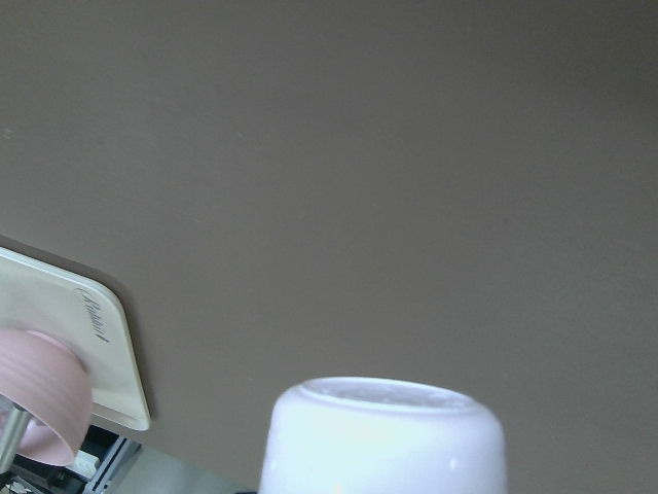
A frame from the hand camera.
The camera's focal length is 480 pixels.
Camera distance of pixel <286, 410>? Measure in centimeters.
about 11.3 centimeters

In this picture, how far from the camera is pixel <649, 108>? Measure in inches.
about 9.1 inches

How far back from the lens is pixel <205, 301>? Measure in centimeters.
about 44.5 centimeters

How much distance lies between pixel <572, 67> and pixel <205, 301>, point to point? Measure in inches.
about 13.6 inches

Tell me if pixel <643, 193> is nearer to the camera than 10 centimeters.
no

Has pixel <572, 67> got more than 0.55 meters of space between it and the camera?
no

